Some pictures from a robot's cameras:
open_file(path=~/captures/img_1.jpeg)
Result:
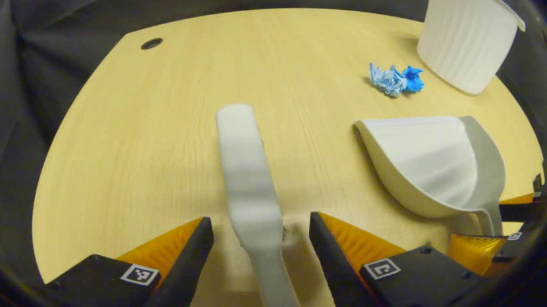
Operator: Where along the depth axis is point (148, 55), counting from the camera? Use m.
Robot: 0.337 m
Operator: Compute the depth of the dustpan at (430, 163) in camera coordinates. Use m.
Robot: 0.209 m
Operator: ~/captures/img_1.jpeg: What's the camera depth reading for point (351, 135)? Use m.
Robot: 0.242 m
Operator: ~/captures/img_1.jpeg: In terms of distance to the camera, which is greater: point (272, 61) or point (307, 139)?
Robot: Point (272, 61)
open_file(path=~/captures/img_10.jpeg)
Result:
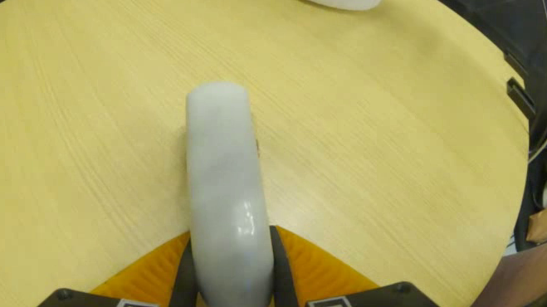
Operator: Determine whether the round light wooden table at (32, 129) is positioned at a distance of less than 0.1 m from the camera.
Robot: No
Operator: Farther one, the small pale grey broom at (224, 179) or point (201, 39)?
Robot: Point (201, 39)
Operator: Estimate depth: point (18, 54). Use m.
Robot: 0.155 m
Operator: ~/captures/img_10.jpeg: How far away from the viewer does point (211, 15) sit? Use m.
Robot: 0.229 m
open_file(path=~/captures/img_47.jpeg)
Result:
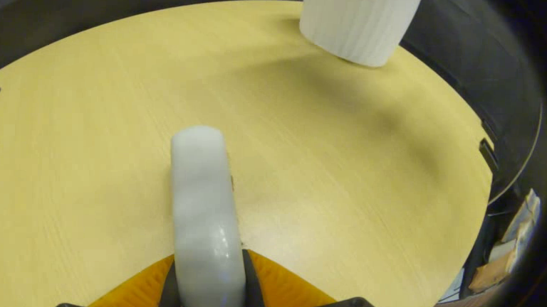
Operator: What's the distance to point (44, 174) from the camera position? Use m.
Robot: 0.145 m
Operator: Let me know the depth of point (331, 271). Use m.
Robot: 0.174 m
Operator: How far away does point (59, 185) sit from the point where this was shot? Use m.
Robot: 0.146 m
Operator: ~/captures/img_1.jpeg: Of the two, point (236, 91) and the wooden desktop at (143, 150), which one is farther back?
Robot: Point (236, 91)
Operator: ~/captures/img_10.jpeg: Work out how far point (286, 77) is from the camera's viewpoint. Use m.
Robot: 0.213 m
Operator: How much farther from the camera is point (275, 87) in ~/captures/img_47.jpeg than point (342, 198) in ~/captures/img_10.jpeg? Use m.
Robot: 0.106 m
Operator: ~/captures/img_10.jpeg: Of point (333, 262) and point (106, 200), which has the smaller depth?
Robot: Point (333, 262)
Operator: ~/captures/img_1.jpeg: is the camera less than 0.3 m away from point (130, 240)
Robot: Yes
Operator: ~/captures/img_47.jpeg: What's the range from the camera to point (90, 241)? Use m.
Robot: 0.131 m
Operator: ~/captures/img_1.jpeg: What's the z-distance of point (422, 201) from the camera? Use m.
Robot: 0.160 m
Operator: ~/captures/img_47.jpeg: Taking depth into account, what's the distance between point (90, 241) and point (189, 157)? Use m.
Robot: 0.129 m
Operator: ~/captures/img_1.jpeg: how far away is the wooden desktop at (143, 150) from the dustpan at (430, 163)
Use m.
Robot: 0.357 m
